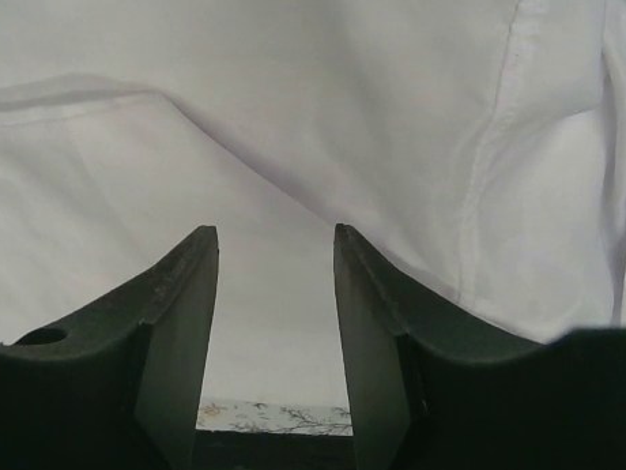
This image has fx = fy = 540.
(1) tool tip to the white fabric near [368, 14], distance please
Report lengths in inches. Roughly is fine. Leave out the unit.
Solution: 4
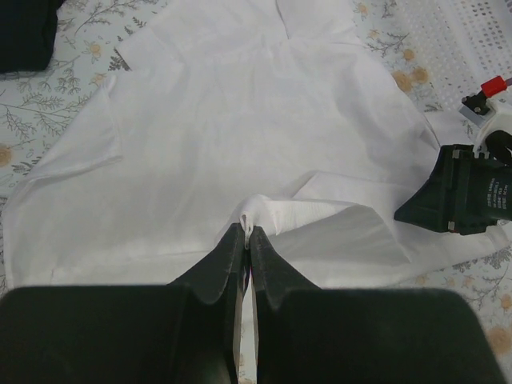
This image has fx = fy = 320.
(2) tool tip to the white fabric near [290, 135], distance please
Report lengths in inches. Roughly is fine. Leave out the unit.
Solution: 12
